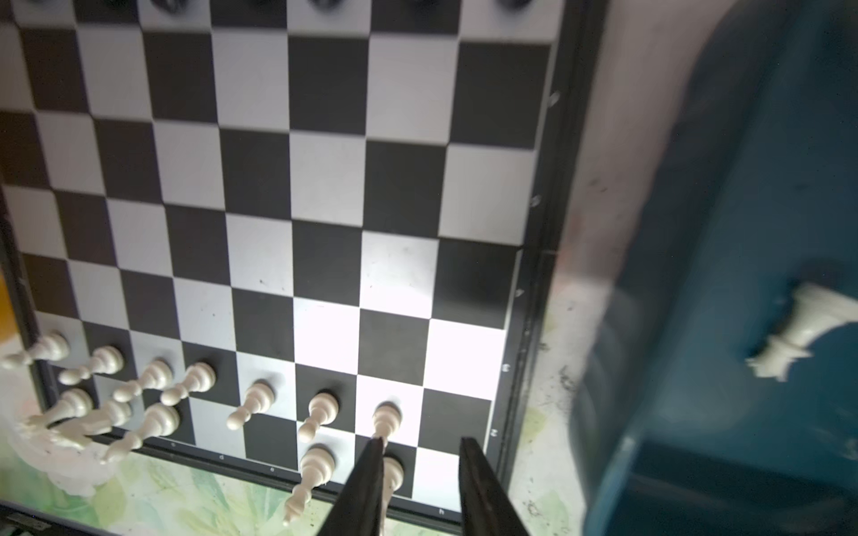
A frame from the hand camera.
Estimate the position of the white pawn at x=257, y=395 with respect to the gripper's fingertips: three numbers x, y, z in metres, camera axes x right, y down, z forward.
(-0.089, 0.008, 0.073)
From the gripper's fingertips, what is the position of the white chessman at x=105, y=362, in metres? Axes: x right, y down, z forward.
(-0.188, -0.007, 0.085)
